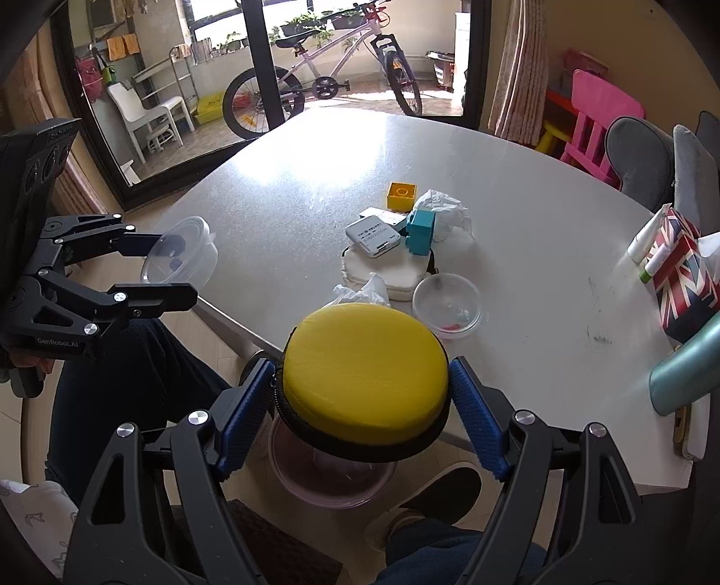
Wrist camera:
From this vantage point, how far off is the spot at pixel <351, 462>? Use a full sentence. Along the camera's viewing axis, the spot at pixel <351, 462> is 520 millimetres out.
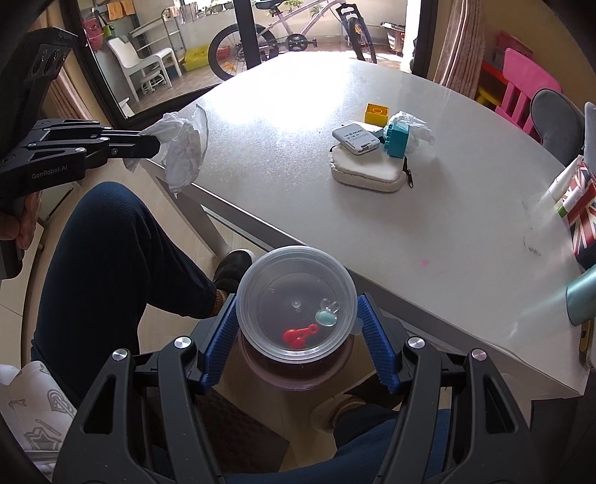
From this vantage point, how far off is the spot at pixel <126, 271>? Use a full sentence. Along the camera's viewing axis, the spot at pixel <126, 271> is 206 millimetres out.
